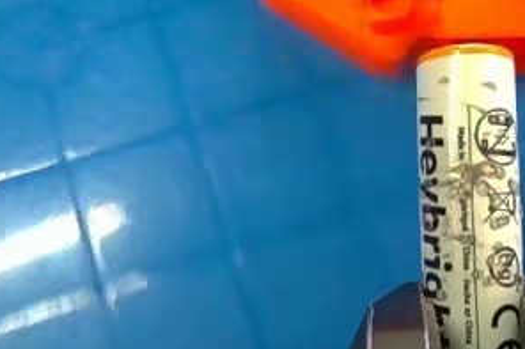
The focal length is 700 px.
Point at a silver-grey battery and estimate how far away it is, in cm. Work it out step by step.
Location: (470, 218)
Opposite edges: (421, 221), (522, 219)
Size in the image = √((522 - 421)² + (221 - 219)²) = 101 px
Physical size ≈ 1.4 cm
Depth = focal length · physical size / size in the image = 700 · 1.4 / 101 = 9.7 cm
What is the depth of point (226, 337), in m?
0.129
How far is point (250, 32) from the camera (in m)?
0.145
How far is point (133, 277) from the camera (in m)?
0.131
